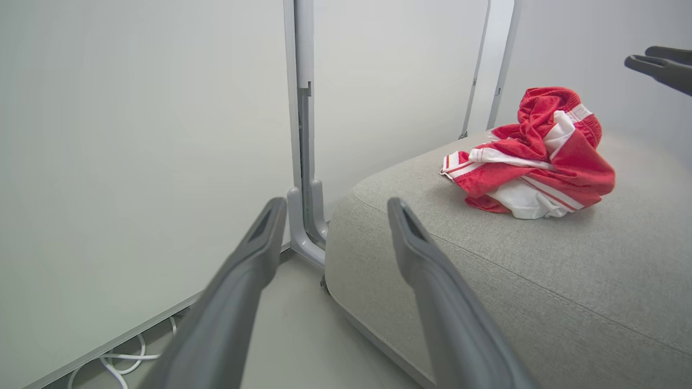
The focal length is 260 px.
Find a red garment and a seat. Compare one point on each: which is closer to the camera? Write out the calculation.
Red garment: pixel (537, 174), depth ≈ 32.7 cm
Seat: pixel (577, 277), depth ≈ 26.7 cm
Comparison: 26.7 < 32.7
Answer: seat
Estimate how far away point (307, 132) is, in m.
0.68
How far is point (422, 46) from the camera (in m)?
0.91
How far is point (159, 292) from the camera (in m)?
0.51
